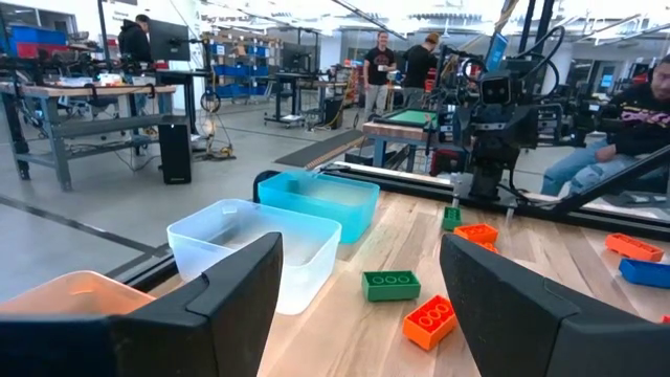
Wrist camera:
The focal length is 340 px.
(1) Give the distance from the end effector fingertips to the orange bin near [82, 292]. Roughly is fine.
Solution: Roughly 13 inches.
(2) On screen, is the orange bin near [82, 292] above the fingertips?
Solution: No.
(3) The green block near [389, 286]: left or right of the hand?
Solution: The green block near [389, 286]? right.
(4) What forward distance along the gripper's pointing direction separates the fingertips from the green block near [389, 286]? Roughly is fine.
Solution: About 9 inches.
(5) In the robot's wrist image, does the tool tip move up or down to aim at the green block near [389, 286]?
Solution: Head down to aim at the green block near [389, 286].
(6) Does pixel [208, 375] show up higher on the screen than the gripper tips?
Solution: No.
